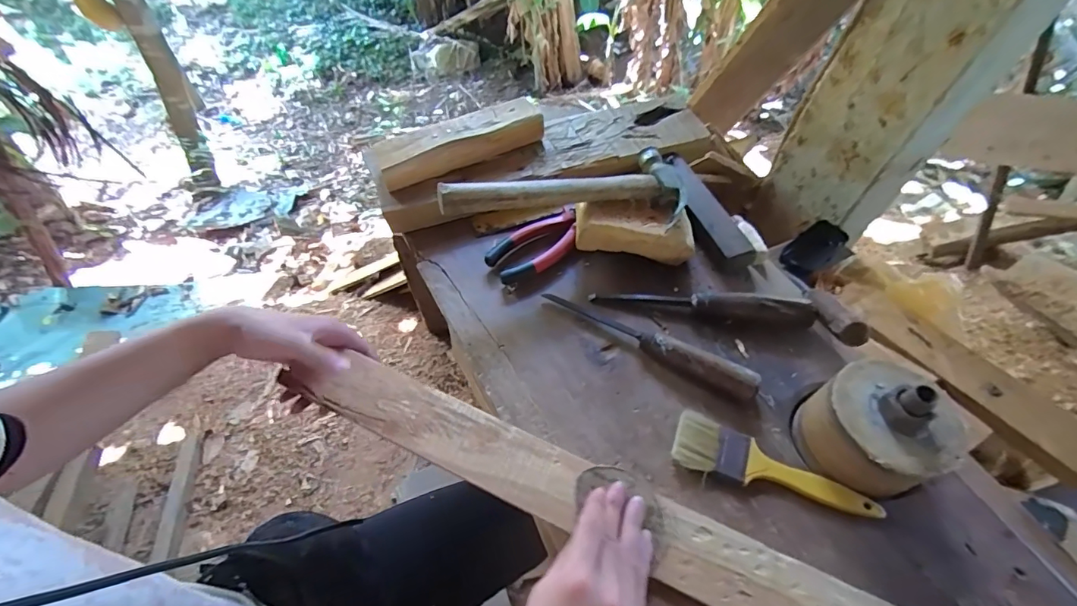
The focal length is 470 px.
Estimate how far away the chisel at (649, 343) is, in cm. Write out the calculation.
Edge pixels: (543, 293), (756, 395)
True size parallel to the image plane ≈ 24.9 cm
Size in pixels = √((756 − 543)² + (395 − 293)²) = 236 px
Distance from the camera = focal length × true size / size in pixels = 470 × 24.9 / 236 = 49.6 cm
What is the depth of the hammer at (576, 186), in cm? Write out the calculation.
Edge pixels: (436, 187), (672, 175)
True size parallel to the image plane ≈ 27.2 cm
Size in pixels = √((672 − 436)² + (187 − 175)²) = 236 px
Distance from the camera = focal length × true size / size in pixels = 470 × 27.2 / 236 = 54.2 cm
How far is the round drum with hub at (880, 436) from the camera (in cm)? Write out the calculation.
Edge pixels: (791, 434), (967, 435)
True size parallel to the image plane ≈ 15.2 cm
Size in pixels = √((967 − 791)² + (435 − 434)²) = 176 px
Distance from the camera = focal length × true size / size in pixels = 470 × 15.2 / 176 = 40.6 cm
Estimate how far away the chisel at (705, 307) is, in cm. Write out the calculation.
Edge pixels: (592, 295), (818, 317)
True size parallel to the image plane ≈ 25.0 cm
Size in pixels = √((818 − 592)² + (317 − 295)²) = 227 px
Distance from the camera = focal length × true size / size in pixels = 470 × 25.0 / 227 = 51.8 cm
